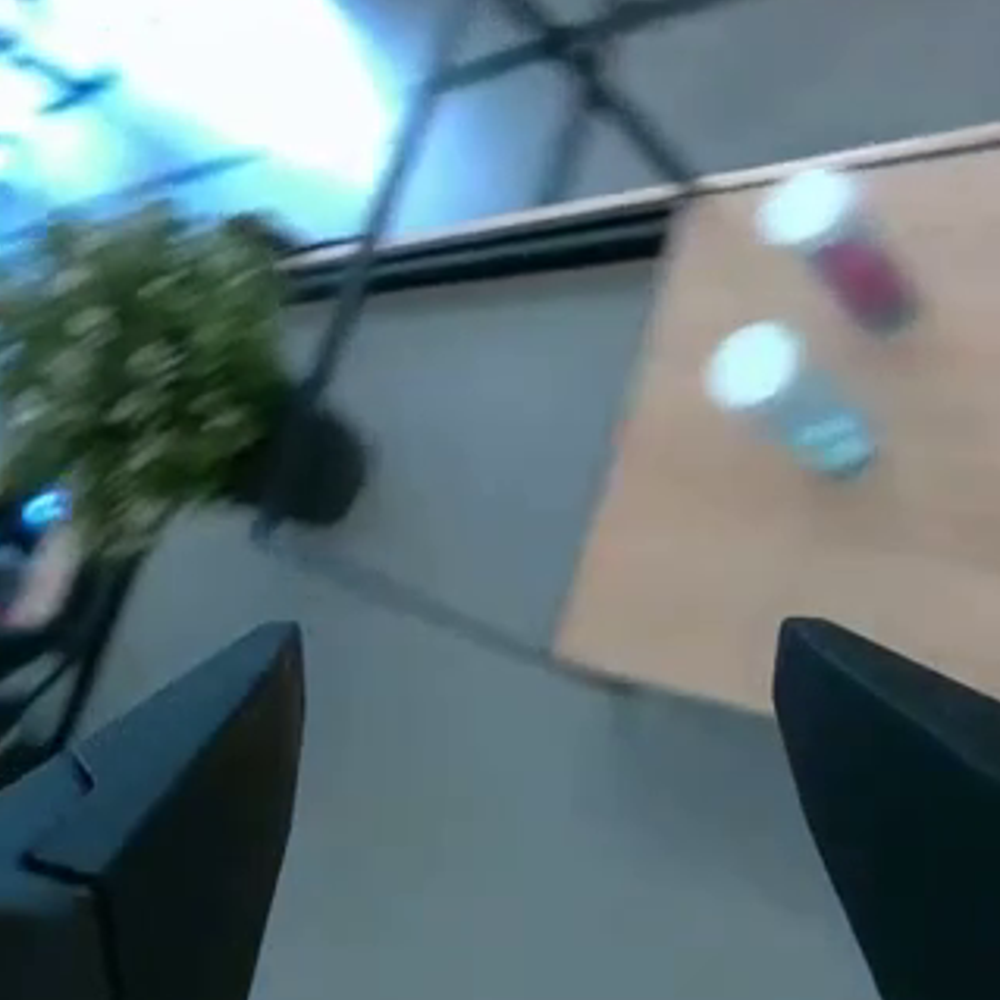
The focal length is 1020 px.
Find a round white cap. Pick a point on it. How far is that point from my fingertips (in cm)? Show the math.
Where the fingertips would meet: pixel (572, 679), depth ≈ 10.9 cm
Round white cap: pixel (757, 362), depth ≈ 28.7 cm
Ahead = object depth - fingertip depth = 28.7 - 10.9 = 17.8 cm
Right of the fingertips ≈ 7.0 cm
Down from the fingertips ≈ -5.9 cm
Straight-line distance = sqrt(ahead^2 + right^2 + down^2) = sqrt(17.8^2 + 7.0^2 + (-5.9)^2) = 20.0 cm
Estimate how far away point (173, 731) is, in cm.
7.8
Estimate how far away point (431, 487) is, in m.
0.56
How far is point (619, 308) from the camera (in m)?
0.51
